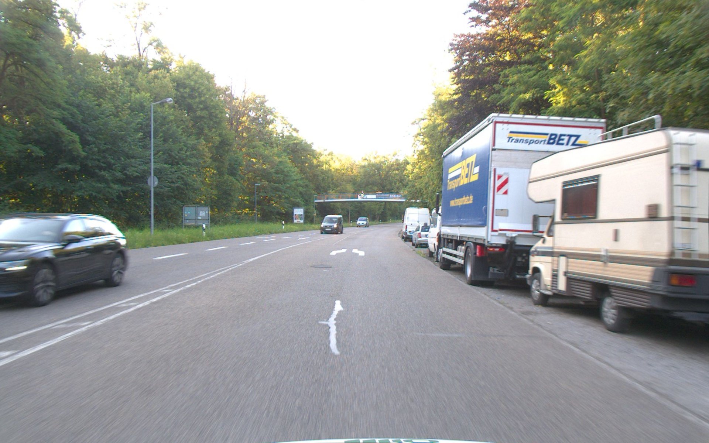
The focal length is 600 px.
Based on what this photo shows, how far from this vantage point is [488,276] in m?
15.2

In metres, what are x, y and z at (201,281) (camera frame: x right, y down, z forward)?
(-3.71, 1.41, 13.94)

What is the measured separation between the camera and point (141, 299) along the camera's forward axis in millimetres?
10689

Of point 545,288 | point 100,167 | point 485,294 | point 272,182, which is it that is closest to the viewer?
point 545,288

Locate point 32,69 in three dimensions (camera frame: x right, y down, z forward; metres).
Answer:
(-15.95, -6.88, 29.00)

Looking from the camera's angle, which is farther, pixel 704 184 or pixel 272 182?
pixel 272 182

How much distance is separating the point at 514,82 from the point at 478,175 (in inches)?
397

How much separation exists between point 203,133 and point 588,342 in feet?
176

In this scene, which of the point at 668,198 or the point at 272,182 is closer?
the point at 668,198

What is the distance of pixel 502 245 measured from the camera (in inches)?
608

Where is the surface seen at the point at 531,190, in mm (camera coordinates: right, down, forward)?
(3491, -530, 12148)

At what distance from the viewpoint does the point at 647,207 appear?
792cm

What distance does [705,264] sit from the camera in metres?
7.37

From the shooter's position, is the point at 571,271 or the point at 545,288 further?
the point at 545,288

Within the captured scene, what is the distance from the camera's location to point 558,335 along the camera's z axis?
818 centimetres

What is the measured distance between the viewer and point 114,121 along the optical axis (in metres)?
37.9

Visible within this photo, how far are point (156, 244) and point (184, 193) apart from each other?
2000cm

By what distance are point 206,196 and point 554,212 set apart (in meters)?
49.4

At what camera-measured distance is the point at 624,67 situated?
51.6 ft

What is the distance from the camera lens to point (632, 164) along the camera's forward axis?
8349mm

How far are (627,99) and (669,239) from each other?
39.3 feet

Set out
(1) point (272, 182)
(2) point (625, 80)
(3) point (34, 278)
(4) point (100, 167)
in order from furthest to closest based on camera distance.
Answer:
(1) point (272, 182), (4) point (100, 167), (2) point (625, 80), (3) point (34, 278)

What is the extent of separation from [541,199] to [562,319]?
2513 millimetres
